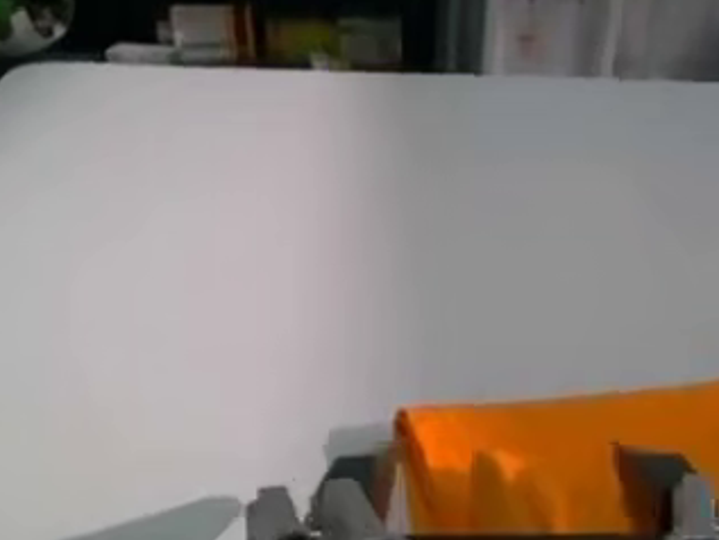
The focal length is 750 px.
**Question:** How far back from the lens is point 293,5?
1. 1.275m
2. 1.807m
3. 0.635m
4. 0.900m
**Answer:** 2.

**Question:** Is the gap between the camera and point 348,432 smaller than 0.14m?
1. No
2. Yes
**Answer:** 1.

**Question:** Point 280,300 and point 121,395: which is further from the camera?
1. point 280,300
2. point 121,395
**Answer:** 1.

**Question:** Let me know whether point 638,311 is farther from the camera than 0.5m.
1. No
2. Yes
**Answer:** 1.

